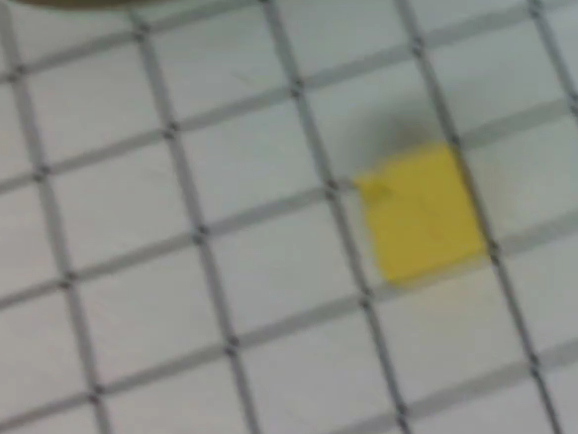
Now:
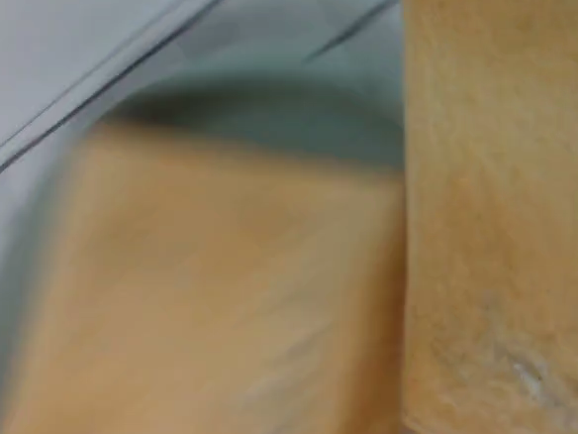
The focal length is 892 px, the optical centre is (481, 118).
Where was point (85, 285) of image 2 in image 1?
out of view
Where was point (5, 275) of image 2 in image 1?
out of view
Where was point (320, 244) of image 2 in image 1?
out of view
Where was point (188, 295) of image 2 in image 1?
out of view
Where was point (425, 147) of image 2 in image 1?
out of view
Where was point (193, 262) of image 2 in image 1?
out of view
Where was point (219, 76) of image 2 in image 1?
out of view
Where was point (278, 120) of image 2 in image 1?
out of view
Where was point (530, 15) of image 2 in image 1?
out of view
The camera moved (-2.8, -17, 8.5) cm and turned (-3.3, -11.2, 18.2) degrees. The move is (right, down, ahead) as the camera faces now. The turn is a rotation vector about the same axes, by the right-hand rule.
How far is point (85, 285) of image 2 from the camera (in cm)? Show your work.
Same point in image 1: out of view, so can't triangulate
Depth ≈ 26.1 cm
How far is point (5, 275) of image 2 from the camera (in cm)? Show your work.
Same point in image 1: out of view, so can't triangulate
Depth ≈ 33.4 cm
